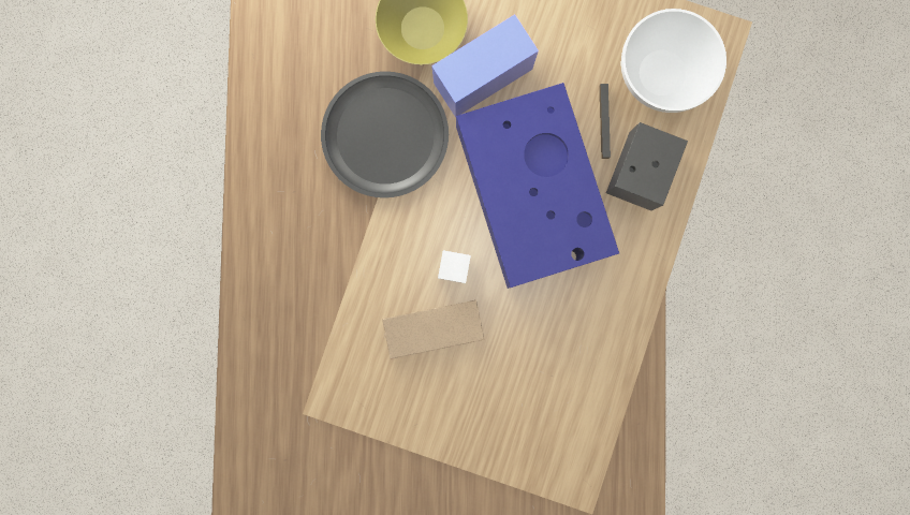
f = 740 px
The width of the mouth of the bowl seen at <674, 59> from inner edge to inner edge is 10.6 cm.
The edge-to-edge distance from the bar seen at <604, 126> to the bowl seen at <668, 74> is 2.1 cm.
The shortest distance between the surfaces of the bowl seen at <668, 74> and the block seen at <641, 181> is 2.1 cm.
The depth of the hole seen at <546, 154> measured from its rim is 0.8 cm.
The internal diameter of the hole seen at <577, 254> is 1.4 cm.
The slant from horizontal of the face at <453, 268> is 0 deg.
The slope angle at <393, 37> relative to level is 45 deg.
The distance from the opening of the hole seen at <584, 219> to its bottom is 1.0 cm.
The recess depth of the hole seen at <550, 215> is 0.8 cm.
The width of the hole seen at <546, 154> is 4.7 cm.
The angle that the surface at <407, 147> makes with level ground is 0 deg.
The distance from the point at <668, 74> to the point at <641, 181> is 14.6 cm.
